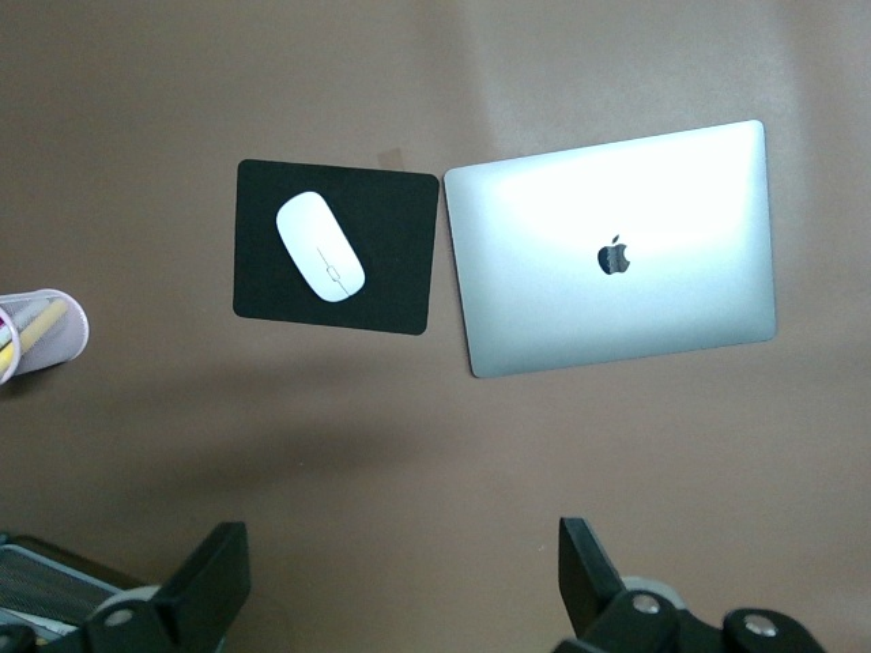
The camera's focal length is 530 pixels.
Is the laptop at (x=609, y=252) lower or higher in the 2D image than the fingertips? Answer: higher
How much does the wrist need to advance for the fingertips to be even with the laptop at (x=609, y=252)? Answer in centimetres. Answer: 36 cm
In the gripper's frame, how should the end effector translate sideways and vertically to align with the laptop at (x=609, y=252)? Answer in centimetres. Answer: right by 18 cm and up by 11 cm
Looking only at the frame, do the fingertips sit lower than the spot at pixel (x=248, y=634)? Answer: no
